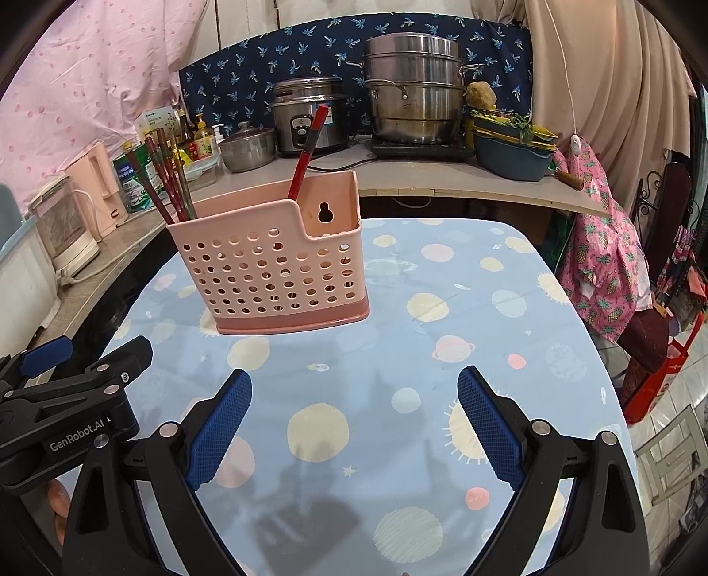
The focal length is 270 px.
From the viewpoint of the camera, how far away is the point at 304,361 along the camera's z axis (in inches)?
10.26

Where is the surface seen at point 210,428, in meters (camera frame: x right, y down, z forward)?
(-0.048, 0.043, 0.074)

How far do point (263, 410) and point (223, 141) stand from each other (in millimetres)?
804

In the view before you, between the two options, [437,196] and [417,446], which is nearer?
[417,446]

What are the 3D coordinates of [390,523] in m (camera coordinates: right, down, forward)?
(0.024, 0.161, 0.146)

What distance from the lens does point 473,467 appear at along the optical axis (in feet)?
0.552

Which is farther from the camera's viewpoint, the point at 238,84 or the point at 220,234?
the point at 238,84

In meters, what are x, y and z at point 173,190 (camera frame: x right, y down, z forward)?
(-0.187, -0.110, 0.221)

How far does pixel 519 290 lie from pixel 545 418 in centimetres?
17.2

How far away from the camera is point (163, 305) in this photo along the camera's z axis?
0.350 metres

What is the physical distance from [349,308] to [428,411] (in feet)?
0.438

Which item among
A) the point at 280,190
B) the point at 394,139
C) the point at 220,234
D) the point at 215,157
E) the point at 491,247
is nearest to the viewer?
the point at 220,234

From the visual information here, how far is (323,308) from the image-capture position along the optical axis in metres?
0.282

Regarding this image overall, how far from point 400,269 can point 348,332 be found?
0.402ft

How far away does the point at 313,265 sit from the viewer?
24.8cm

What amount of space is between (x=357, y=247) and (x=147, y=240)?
0.455 metres

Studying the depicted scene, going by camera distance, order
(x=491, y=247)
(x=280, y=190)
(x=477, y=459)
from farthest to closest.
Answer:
1. (x=491, y=247)
2. (x=280, y=190)
3. (x=477, y=459)

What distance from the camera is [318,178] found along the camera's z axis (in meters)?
0.250

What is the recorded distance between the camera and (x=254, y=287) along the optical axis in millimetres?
260

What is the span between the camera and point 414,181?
52.8 centimetres

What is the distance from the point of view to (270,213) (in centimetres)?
20.7

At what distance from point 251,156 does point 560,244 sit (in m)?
0.970

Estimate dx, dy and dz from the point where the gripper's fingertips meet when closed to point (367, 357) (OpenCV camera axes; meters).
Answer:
(0.010, 0.021, 0.129)

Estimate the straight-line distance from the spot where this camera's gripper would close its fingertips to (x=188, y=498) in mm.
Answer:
96

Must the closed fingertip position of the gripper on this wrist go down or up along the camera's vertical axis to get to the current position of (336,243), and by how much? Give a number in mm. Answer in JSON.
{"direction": "up", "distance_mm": 84}

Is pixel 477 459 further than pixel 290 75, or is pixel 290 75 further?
pixel 290 75

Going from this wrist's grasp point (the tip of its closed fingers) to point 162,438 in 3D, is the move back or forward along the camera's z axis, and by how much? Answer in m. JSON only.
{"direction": "back", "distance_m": 0.069}
